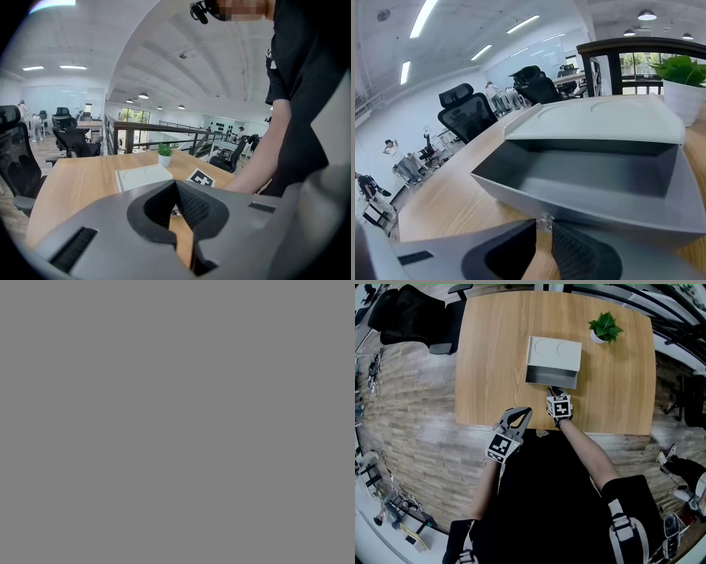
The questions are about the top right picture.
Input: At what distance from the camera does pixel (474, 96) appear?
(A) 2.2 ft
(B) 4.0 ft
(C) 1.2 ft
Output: B
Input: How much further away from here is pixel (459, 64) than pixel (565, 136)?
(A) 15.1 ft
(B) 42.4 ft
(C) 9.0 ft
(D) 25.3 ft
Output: A
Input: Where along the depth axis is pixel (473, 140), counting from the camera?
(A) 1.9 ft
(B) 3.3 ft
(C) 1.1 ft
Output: A
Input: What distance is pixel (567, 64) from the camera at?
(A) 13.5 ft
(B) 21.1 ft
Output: A
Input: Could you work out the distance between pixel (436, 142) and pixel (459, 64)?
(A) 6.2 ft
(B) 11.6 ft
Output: B
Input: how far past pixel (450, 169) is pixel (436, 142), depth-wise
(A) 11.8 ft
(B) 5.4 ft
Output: A
